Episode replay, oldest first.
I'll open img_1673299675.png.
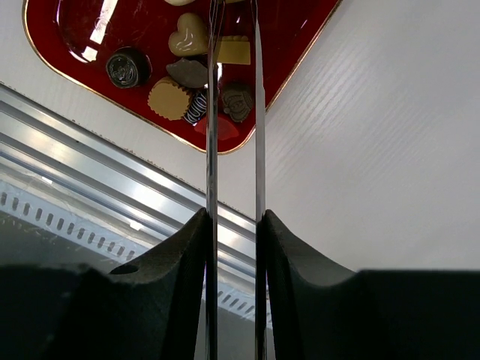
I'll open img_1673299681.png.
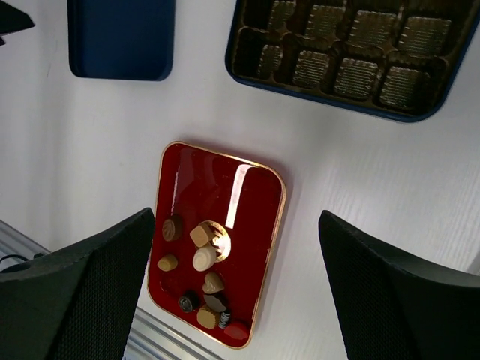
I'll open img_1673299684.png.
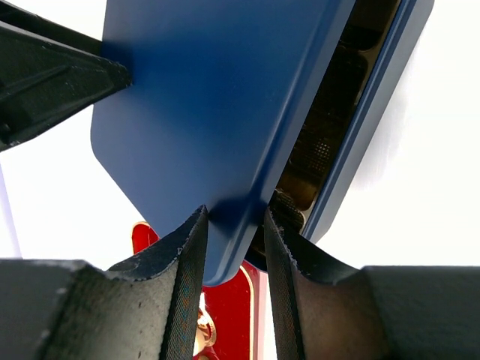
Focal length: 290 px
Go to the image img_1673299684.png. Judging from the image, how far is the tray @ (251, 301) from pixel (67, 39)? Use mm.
249
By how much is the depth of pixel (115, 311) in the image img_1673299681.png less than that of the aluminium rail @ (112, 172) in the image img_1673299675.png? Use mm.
164
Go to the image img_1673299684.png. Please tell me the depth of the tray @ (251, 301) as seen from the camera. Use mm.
250
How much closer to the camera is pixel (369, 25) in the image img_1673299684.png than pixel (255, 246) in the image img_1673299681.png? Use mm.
225
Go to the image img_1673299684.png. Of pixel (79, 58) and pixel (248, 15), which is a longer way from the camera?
pixel (79, 58)
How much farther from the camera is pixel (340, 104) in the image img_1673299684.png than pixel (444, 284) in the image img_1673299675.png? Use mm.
102
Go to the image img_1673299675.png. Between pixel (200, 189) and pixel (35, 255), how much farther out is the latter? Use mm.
50
